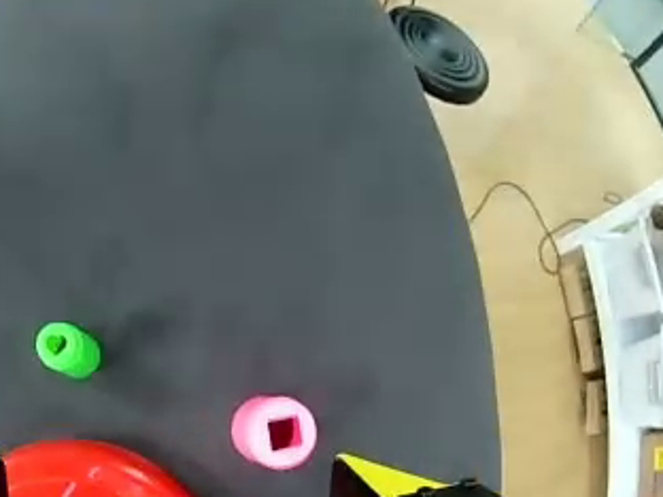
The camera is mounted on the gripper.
Has the pink cylinder at (275, 432) got more than 30 centimetres of space between it and the camera?

No.

Has point (122, 321) got more than 40 centimetres of space between it and the camera?

No.

Has point (81, 398) got more than 40 centimetres of space between it and the camera?

No.

Has point (355, 296) got more than 40 centimetres of space between it and the camera?

No.

Has point (547, 232) got more than 200 centimetres of space between it and the camera?

No.

Has point (426, 26) got more than 140 centimetres of space between it and the camera?

No.

